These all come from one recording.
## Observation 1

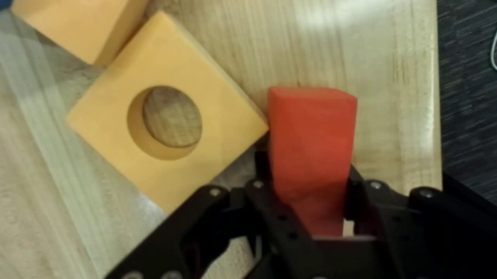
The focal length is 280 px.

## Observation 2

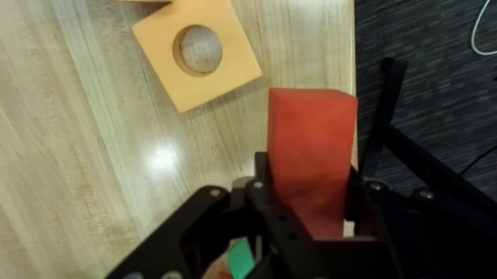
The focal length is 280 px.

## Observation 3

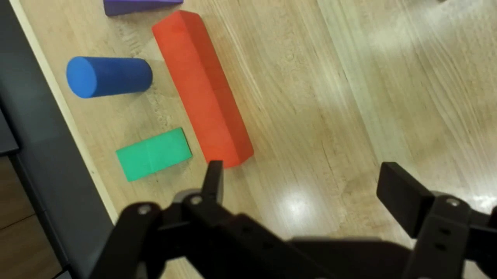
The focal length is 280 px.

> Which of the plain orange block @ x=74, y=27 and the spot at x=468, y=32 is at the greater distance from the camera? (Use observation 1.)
The spot at x=468, y=32
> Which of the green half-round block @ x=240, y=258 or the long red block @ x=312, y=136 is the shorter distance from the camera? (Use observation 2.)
The long red block
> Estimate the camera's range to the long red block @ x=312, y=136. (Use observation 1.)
Around 13.3 cm
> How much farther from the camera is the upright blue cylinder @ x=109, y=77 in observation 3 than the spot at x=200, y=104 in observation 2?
3.7 cm
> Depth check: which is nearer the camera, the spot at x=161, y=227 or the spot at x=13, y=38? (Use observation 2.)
The spot at x=161, y=227
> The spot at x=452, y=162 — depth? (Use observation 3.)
Around 23.6 cm
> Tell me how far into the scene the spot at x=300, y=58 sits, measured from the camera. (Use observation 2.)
Around 24.1 cm
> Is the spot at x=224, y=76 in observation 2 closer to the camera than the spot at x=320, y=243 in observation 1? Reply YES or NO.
NO
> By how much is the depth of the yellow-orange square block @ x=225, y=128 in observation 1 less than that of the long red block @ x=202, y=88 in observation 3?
11.8 cm
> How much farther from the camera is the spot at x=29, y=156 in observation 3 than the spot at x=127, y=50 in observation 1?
197.6 cm
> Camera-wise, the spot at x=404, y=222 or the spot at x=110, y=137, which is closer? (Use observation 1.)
The spot at x=404, y=222
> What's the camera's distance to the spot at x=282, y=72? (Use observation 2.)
Around 24.6 cm
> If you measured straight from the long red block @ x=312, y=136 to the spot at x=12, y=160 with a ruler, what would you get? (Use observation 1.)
Around 17.8 cm
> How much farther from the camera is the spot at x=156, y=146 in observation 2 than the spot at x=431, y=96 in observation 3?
3.9 cm
